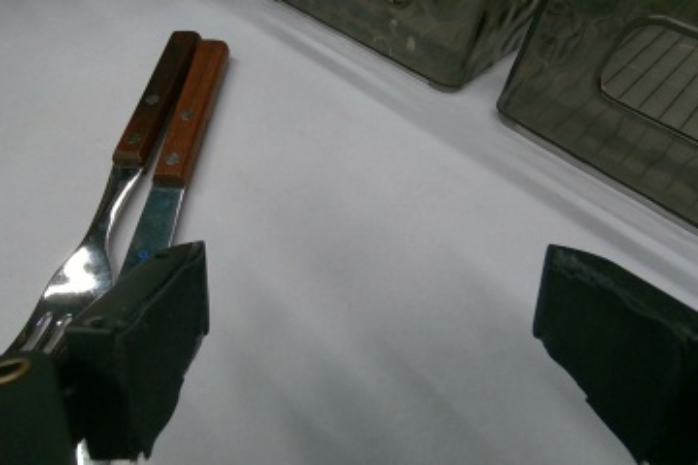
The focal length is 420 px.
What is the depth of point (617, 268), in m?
0.08
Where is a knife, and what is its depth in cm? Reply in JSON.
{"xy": [154, 233], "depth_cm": 15.1}
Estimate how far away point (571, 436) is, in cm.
11.8
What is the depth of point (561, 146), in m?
0.19
